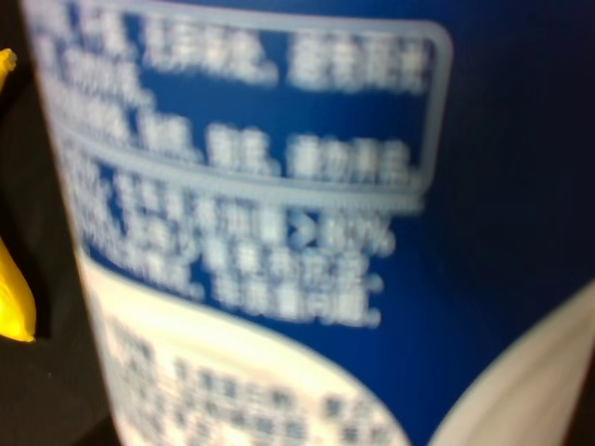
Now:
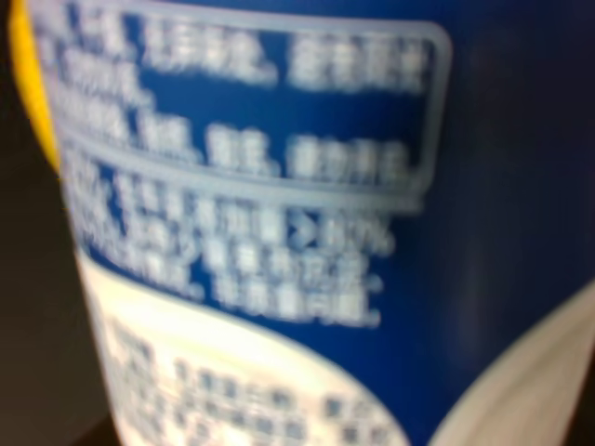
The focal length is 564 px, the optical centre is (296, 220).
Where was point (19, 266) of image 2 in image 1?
out of view
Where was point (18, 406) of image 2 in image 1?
out of view
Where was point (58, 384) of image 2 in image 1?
out of view
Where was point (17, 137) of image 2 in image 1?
out of view
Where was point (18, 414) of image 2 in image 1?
out of view
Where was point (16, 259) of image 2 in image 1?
out of view
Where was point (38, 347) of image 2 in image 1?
out of view
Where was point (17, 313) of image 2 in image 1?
out of view
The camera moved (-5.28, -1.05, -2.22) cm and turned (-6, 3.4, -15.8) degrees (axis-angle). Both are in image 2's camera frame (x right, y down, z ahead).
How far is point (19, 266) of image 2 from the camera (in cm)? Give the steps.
In image 1: out of view, so can't triangulate
Depth by eye: about 33.6 cm
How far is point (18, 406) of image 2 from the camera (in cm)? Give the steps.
In image 1: out of view, so can't triangulate
Depth by eye: about 31.9 cm
